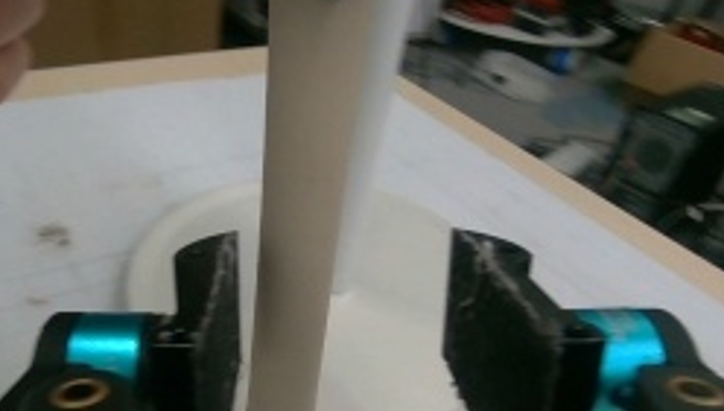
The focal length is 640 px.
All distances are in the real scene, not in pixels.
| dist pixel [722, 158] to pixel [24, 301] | 1.75 metres |
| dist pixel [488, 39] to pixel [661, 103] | 1.36 metres |
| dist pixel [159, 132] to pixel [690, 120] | 1.42 metres |
